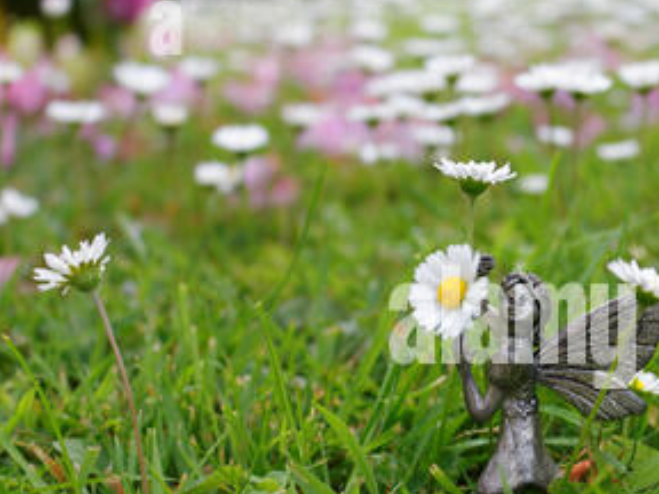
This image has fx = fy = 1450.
Estimate the daisy at (447, 291)'s real width, not how big it looks in the image. In cm, please. A rough figure will do.
Answer: 2 centimetres
Q: distance between the metal fairy statue at (552, 369) and the daisy at (447, 291)?
A) 7 centimetres
B) 4 centimetres
C) 2 centimetres
Answer: B) 4 centimetres
Where along the depth axis is the metal fairy statue, counting from the camera?
A) 39 centimetres
B) 22 centimetres
Answer: A) 39 centimetres
